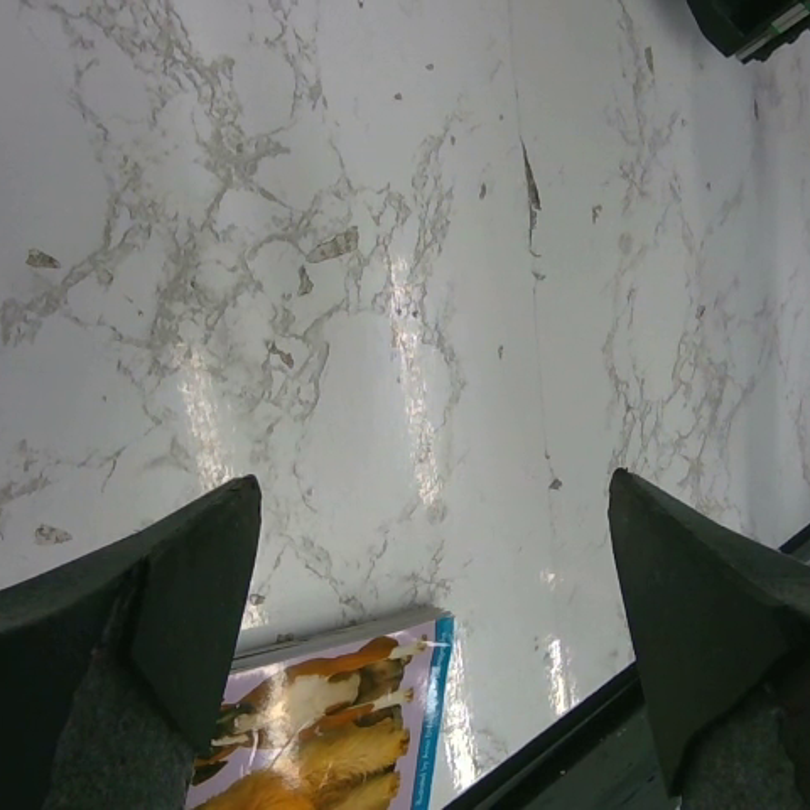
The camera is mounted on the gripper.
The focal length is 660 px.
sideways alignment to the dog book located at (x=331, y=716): left 5 cm
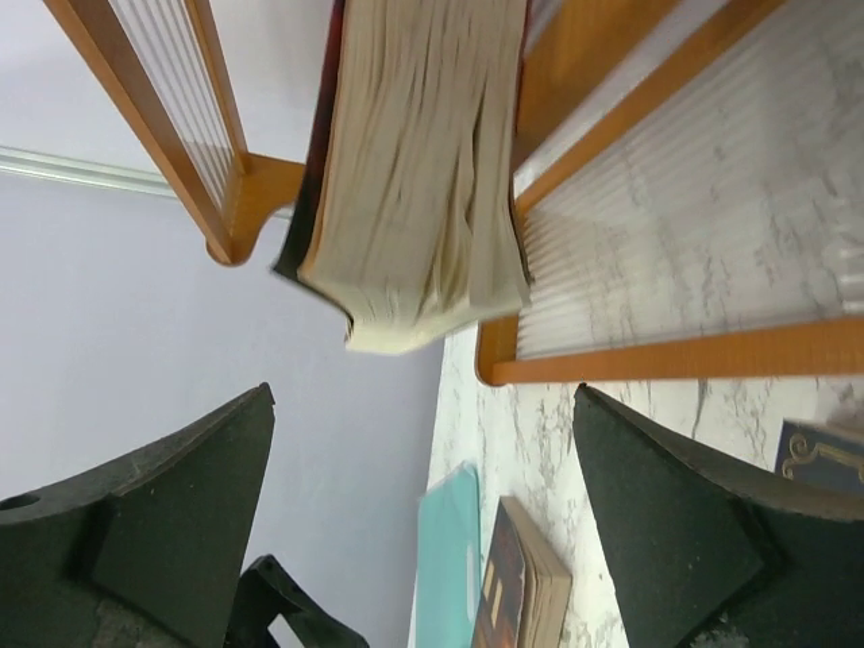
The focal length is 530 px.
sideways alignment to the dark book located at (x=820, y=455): right 14 cm
